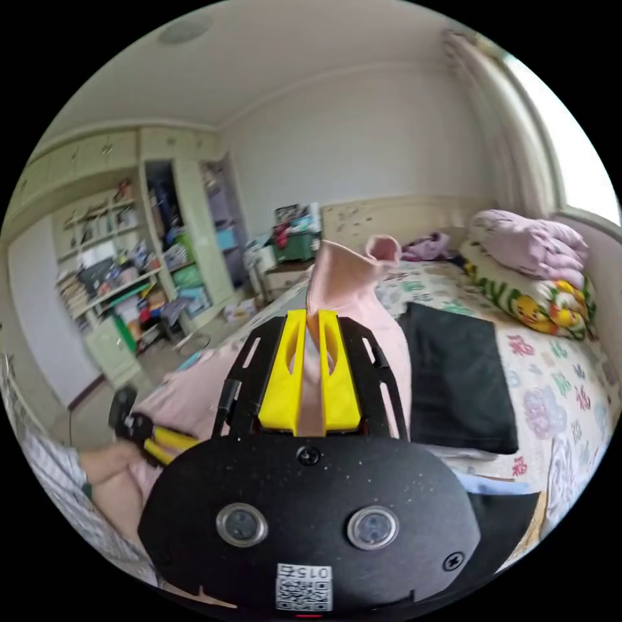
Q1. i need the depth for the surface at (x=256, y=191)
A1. about 2.24 m

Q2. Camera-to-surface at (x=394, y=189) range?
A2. about 1.63 m

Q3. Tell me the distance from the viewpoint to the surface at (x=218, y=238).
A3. about 2.49 m

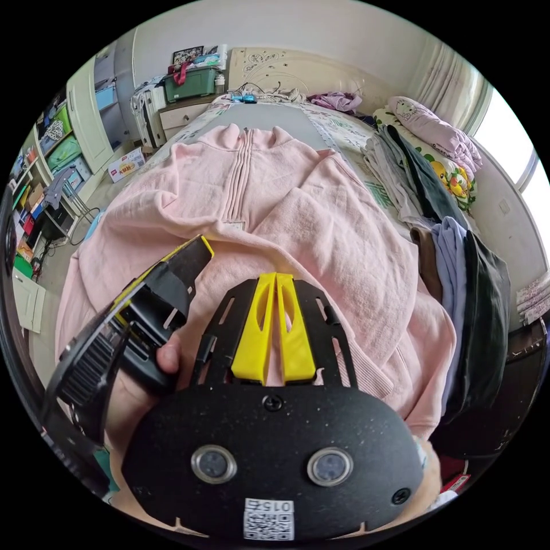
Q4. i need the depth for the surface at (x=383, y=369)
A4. about 0.16 m

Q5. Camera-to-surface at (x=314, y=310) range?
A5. about 0.09 m

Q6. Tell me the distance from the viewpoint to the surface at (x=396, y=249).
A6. about 0.24 m

